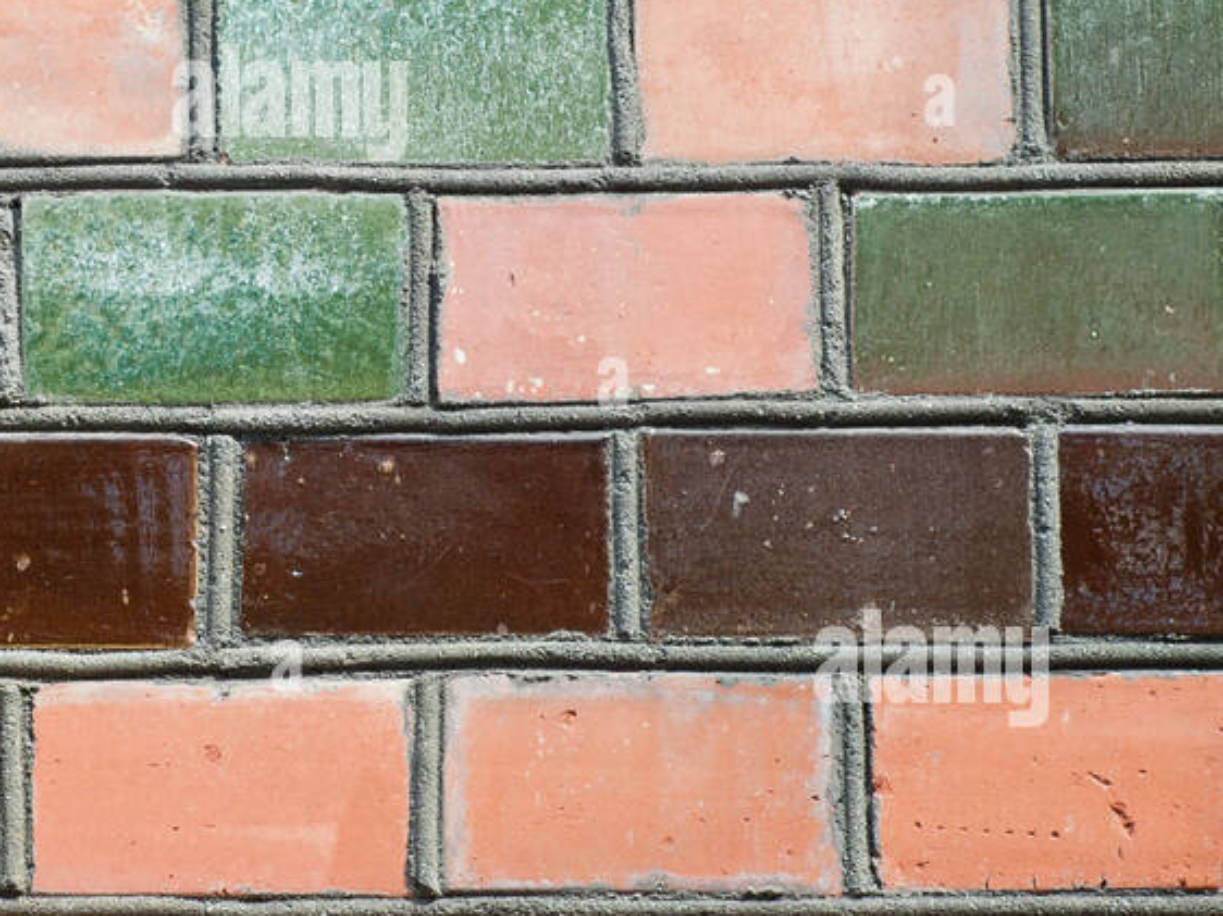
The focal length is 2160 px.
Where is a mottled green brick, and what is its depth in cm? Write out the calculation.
Position in the image: (414, 57)
Opposite edges: (223, 55), (603, 64)
Apparent size = √((603 - 223)² + (64 - 55)²) = 380 px
Real size ≈ 11.7 cm
Depth = focal length · real size / apparent size = 2160 · 11.7 / 380 = 66.5 cm
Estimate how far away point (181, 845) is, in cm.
66.2
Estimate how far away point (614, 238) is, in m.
0.663
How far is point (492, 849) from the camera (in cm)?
66.3
